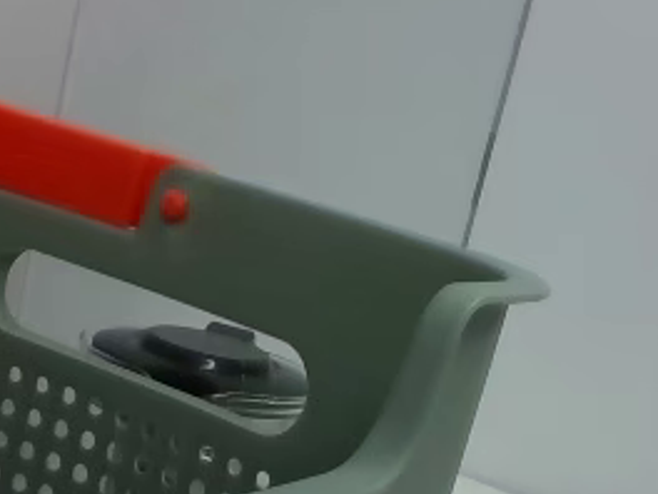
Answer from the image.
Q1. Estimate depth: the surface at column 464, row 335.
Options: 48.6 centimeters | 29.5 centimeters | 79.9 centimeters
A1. 29.5 centimeters

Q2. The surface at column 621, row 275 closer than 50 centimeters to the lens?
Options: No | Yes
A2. No

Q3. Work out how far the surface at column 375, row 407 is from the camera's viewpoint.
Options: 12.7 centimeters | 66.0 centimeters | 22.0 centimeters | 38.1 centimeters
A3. 38.1 centimeters

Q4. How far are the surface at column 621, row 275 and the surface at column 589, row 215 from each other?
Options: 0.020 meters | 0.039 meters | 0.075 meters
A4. 0.039 meters

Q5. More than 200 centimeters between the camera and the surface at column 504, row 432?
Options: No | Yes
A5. No

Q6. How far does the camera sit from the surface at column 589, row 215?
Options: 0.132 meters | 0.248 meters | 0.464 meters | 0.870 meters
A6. 0.870 meters

